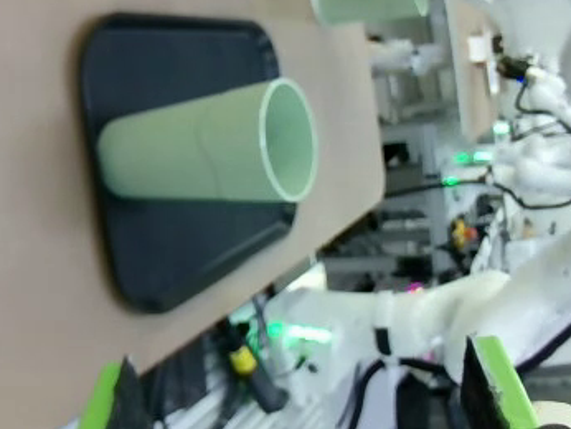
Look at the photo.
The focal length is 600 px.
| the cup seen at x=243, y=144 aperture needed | 7.3 cm |
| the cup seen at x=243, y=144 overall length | 17.2 cm |
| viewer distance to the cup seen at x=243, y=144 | 38.9 cm |
